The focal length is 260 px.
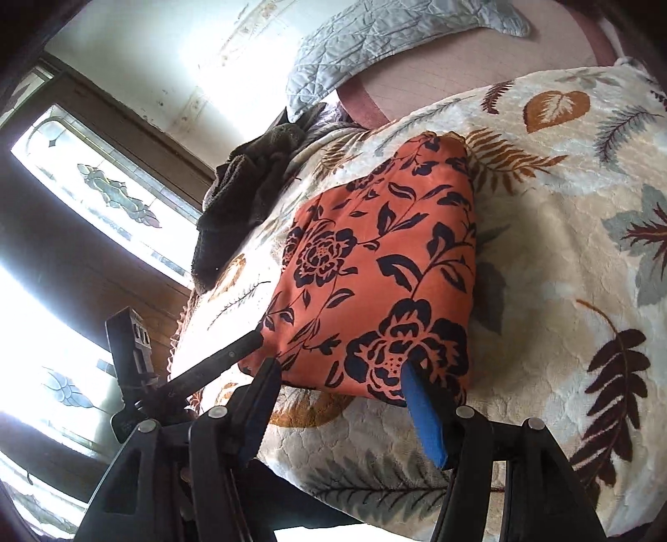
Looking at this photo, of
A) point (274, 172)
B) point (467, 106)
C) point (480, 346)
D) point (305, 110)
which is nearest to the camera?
point (480, 346)

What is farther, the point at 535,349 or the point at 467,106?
the point at 467,106

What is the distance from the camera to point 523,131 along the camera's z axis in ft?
0.713

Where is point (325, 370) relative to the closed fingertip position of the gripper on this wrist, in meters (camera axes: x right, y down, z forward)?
(-0.009, 0.016, 0.039)

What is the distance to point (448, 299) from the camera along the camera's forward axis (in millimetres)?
137

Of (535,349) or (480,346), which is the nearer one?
(535,349)

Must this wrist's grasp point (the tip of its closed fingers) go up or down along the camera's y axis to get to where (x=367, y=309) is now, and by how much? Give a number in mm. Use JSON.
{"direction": "up", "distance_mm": 25}

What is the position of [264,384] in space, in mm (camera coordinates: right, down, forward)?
(-29, 36, 95)

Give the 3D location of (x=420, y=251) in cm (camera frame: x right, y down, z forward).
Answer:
(5.5, -2.8, 16.5)

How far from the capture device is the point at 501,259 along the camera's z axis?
0.178 metres

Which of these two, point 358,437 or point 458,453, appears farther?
point 358,437

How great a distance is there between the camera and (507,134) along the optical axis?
0.234m

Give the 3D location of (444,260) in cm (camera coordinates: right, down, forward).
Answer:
(6.6, -2.0, 14.9)

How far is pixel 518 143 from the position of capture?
21.6 centimetres

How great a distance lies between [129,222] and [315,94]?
95.8cm

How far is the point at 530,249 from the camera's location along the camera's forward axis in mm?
162

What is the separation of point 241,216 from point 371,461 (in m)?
0.641

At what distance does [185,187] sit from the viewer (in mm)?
1023

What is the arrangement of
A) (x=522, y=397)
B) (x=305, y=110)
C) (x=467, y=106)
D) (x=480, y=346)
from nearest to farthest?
(x=522, y=397) → (x=480, y=346) → (x=467, y=106) → (x=305, y=110)

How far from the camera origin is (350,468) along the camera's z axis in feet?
0.555

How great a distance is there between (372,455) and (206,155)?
143.1 cm

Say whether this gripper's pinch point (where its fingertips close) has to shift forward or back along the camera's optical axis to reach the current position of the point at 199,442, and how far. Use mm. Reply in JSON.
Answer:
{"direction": "back", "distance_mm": 70}

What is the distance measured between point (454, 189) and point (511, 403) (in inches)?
6.56

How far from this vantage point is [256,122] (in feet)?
2.922

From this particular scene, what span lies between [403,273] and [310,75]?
563mm

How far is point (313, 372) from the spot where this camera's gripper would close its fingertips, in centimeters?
5.4

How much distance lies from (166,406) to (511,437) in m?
0.216
